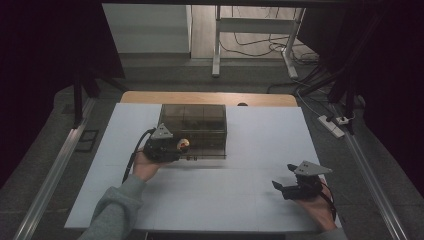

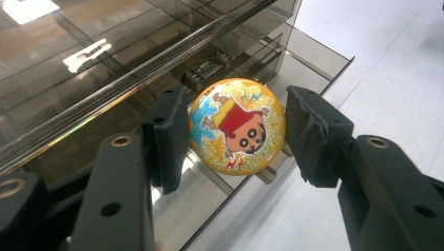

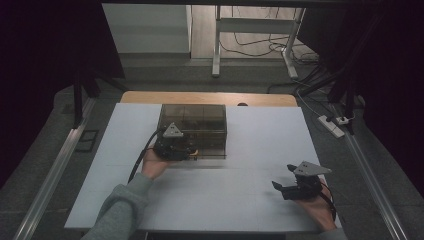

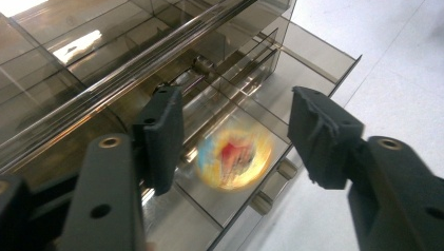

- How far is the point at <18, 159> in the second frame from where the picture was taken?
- About 3.3 inches.
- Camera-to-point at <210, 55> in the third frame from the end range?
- Maybe 5.5 inches.
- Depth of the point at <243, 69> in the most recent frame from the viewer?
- Roughly 7.4 inches.
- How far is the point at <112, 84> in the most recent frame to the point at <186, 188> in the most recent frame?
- Around 4.1 inches, point to point.
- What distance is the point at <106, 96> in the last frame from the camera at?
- That's 3.3 inches.
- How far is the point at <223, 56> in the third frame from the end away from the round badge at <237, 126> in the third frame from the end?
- Somewhere around 2.3 inches.
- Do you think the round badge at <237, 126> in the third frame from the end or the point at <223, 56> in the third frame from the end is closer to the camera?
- That's the round badge at <237, 126> in the third frame from the end.
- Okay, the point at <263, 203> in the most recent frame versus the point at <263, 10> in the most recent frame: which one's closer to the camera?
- The point at <263, 203> in the most recent frame, it seems.
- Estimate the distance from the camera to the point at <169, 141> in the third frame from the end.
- The point at <169, 141> in the third frame from the end sits about 3.1 inches away.
